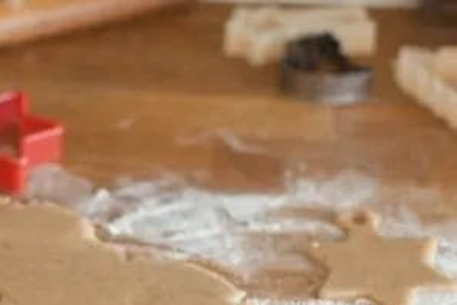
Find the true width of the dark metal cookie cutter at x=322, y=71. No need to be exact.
0.04 m, roughly.
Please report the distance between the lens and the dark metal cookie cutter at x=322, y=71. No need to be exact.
Maybe 0.95 m.
